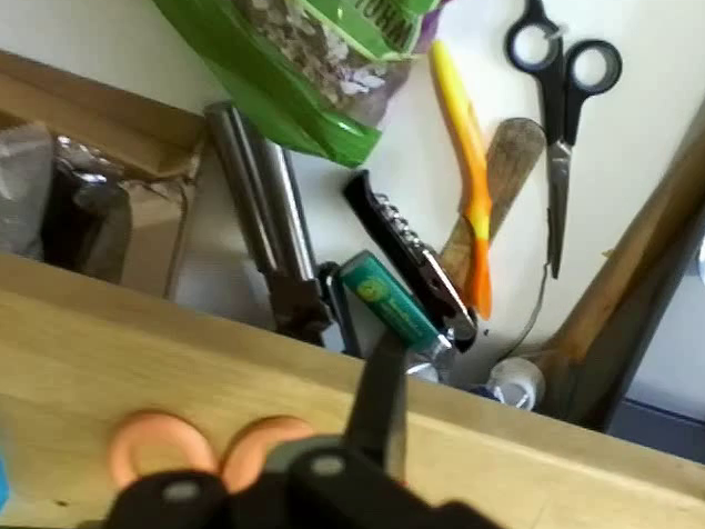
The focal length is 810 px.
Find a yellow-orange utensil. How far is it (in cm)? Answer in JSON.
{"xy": [459, 112], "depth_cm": 42.8}
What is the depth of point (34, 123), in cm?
40.0
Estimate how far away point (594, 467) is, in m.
0.320
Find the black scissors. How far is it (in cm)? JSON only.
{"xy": [567, 90], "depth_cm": 42.8}
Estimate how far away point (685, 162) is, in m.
0.442
